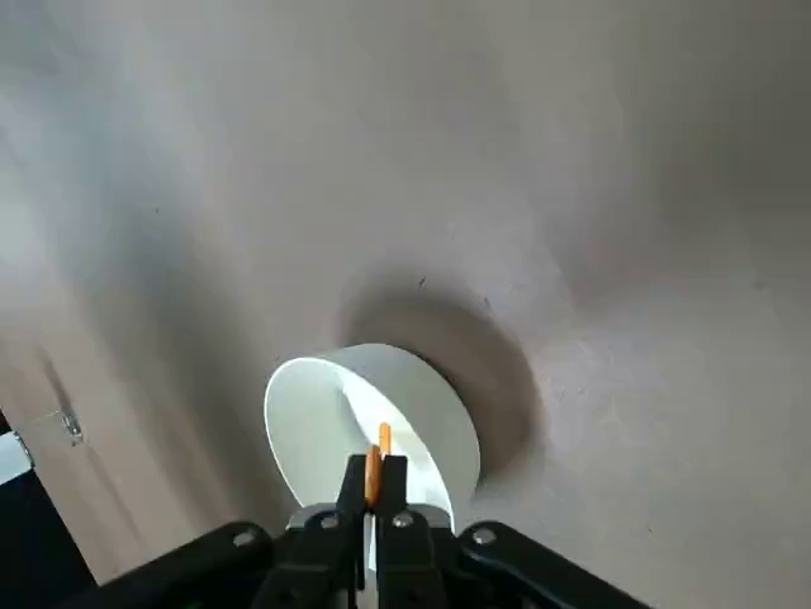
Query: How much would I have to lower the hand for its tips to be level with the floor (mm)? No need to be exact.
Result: 79 millimeters
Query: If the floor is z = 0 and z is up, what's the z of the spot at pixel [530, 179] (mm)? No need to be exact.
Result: 0 millimeters
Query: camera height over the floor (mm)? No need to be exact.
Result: 169 millimeters
